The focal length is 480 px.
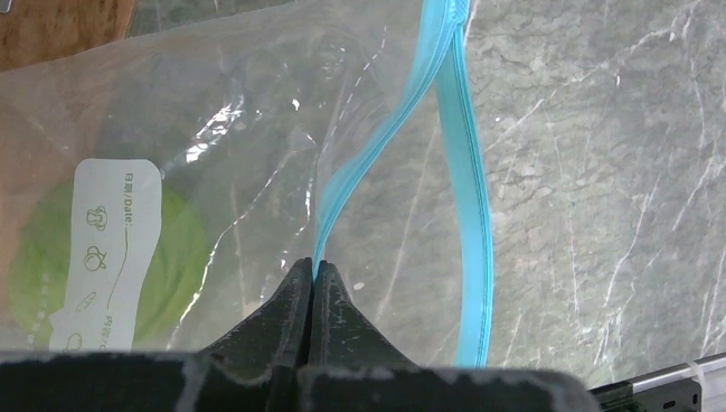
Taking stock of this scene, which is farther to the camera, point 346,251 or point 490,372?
point 346,251

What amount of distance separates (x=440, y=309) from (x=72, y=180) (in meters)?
0.276

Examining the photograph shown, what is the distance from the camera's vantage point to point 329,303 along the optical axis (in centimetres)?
10.4

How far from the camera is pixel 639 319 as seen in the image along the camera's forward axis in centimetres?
46.7

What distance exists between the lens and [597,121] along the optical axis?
42.8 cm

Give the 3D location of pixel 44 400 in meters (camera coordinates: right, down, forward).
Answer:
(-0.021, 0.013, 0.031)

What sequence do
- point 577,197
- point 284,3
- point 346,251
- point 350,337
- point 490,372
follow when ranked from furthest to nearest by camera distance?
1. point 577,197
2. point 346,251
3. point 284,3
4. point 350,337
5. point 490,372

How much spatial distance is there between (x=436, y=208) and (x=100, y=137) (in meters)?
0.240

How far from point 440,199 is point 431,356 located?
12.5 cm

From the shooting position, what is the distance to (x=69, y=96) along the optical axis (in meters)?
0.276

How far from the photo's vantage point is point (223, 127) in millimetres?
324

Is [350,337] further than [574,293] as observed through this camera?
No

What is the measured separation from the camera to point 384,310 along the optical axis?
368 millimetres

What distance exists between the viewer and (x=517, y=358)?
418 mm

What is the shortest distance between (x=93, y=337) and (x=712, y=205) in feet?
1.820

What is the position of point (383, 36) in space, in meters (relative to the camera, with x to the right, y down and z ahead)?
(0.015, -0.128, 0.367)

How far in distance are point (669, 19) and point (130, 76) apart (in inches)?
17.94

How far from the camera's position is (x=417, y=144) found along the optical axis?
0.367 m

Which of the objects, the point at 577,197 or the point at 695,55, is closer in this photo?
the point at 577,197

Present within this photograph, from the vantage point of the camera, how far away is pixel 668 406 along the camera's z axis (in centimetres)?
48.0

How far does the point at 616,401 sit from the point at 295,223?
1.156 ft

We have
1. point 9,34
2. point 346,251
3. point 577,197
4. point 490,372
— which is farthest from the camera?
point 577,197

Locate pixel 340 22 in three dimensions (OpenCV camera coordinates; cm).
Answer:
(-1.7, -13.4, 35.6)
